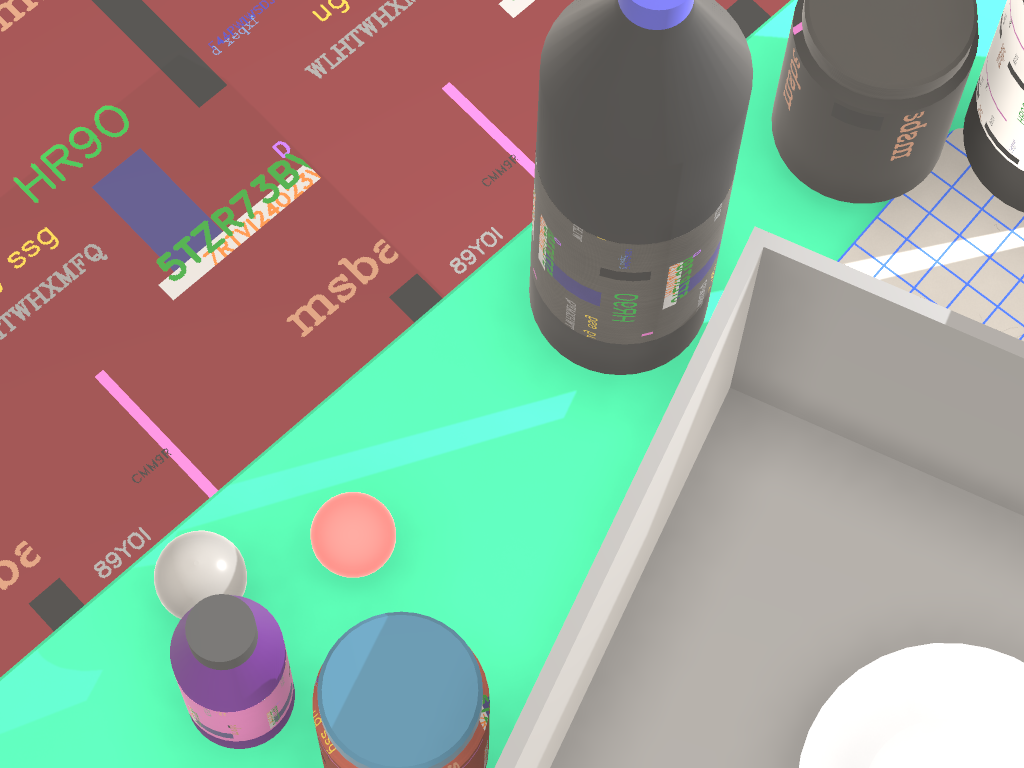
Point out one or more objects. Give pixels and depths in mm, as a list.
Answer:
- jar (402, 697): 1188 mm
- bottle (233, 671): 1201 mm

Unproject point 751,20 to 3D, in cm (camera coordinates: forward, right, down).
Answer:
(235.4, 20.1, -30.5)

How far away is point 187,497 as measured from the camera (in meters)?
2.196

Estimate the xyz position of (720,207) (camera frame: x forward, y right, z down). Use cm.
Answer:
(122.2, 9.1, -7.7)

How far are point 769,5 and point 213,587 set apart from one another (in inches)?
47.74

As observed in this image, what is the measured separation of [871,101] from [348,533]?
311 mm

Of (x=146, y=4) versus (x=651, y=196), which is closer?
(x=651, y=196)

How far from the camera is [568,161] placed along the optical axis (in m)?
1.166

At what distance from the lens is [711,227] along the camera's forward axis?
48.49 inches

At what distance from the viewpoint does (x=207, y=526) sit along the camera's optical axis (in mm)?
1326

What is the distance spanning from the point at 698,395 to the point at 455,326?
200 mm

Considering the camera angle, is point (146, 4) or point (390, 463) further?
point (146, 4)

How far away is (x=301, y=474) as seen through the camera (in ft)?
4.382

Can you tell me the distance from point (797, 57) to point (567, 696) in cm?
32.0

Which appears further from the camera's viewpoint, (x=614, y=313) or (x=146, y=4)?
(x=146, y=4)

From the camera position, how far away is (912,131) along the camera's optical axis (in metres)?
1.312

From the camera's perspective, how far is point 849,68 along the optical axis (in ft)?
4.182

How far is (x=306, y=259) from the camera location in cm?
227.0
